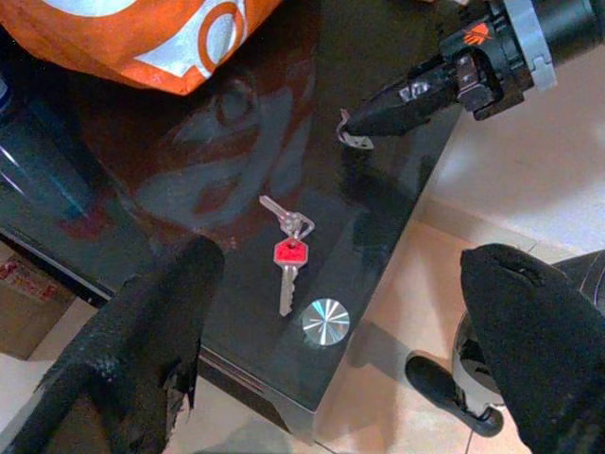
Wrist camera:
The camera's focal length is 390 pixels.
How far into the scene is the surface at (437, 328), counting from the camera? Answer in a sentence. The surface at (437, 328) sits about 74.6 centimetres away.
How far into the scene is the surface at (498, 292), counting from the camera? Answer in a sentence. The surface at (498, 292) sits about 8.5 centimetres away.
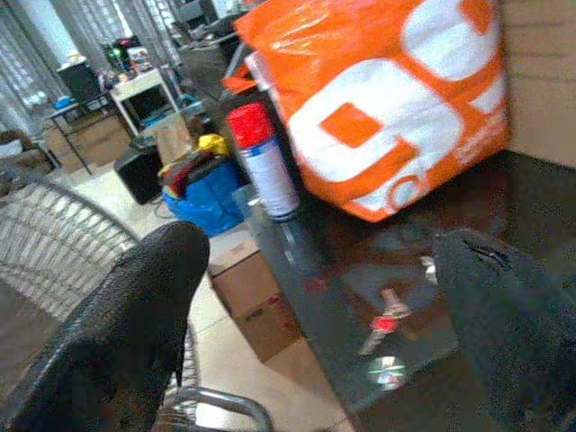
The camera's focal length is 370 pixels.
How far into the scene is the surface at (127, 256), counting from the camera? Answer in a sentence. The surface at (127, 256) sits about 7.7 centimetres away.
How far into the scene is the surface at (126, 346), counting from the camera? Answer in a sentence. The surface at (126, 346) sits about 6.2 centimetres away.
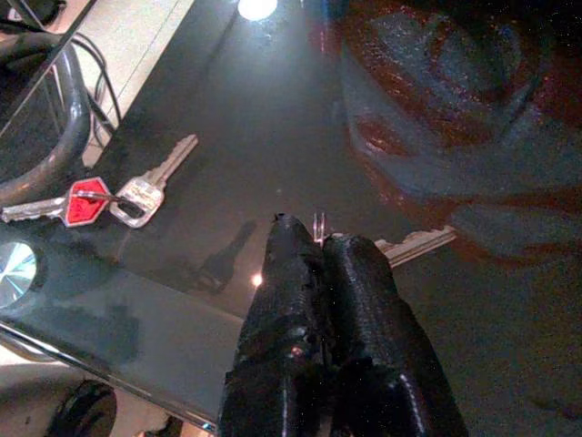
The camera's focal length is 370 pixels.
How far into the scene is the surface at (136, 228), counting from the camera? Answer in a sentence. The surface at (136, 228) sits about 16.6 centimetres away.
How far into the scene is the surface at (181, 155), counting from the camera? Answer in a sentence. The surface at (181, 155) sits about 17.6 centimetres away.
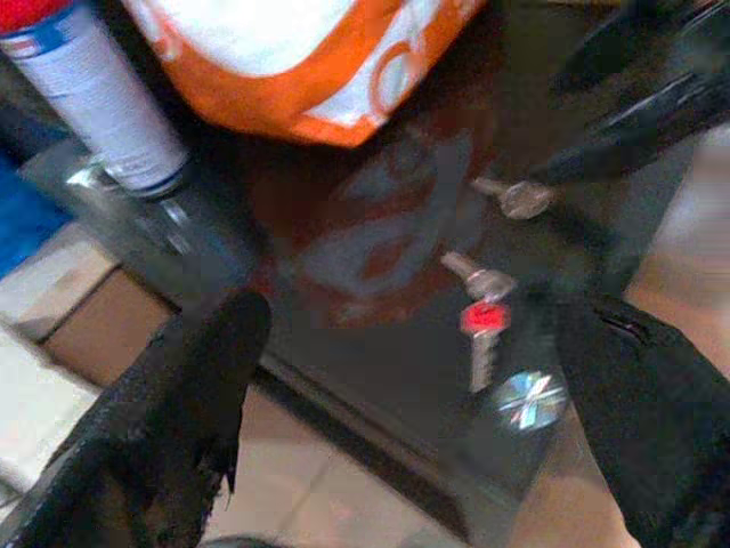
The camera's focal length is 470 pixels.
How far into the scene is the surface at (648, 522), counting from the camera? Answer in a sentence. The surface at (648, 522) sits about 6.7 centimetres away.
How far into the scene is the surface at (507, 335), counting from the camera? Answer in a sentence. The surface at (507, 335) sits about 22.5 centimetres away.
